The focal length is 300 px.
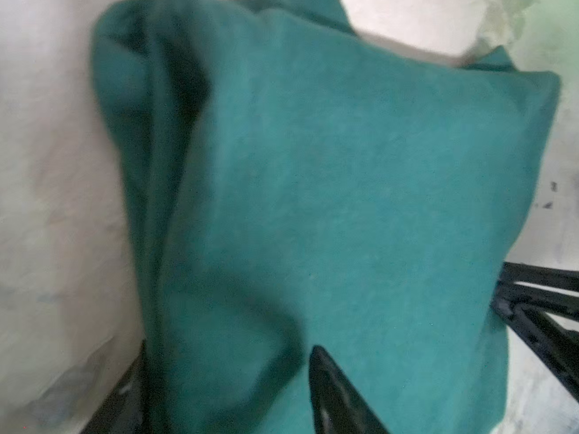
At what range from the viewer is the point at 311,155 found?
9.6 centimetres

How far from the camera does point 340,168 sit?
105 millimetres

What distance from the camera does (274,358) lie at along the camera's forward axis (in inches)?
4.05

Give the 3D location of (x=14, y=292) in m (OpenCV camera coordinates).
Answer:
(-0.071, 0.019, 0.067)

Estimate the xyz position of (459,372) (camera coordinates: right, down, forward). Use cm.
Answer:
(9.6, 8.4, 20.4)

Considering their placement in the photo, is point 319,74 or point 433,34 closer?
point 319,74

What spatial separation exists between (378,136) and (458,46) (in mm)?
111

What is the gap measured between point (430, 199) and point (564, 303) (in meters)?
0.105

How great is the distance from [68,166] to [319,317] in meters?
0.094

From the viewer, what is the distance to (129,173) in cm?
7.8

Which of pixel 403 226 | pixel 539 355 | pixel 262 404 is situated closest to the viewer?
pixel 262 404

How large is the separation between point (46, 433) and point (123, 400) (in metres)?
0.038

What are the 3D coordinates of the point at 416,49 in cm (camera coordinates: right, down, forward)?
(6.1, -7.9, 15.6)

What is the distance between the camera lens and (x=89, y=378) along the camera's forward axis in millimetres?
83

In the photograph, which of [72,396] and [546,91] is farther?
[546,91]

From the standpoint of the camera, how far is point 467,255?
183 mm

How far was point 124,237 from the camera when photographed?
0.083 metres

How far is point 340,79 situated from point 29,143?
9.2cm

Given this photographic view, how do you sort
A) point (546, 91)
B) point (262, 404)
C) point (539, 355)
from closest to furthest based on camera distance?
point (262, 404) → point (539, 355) → point (546, 91)

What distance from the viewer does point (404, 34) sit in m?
0.149

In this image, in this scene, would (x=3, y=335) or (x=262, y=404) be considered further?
(x=262, y=404)

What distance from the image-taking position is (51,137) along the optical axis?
6.6cm

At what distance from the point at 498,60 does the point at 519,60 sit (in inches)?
1.86
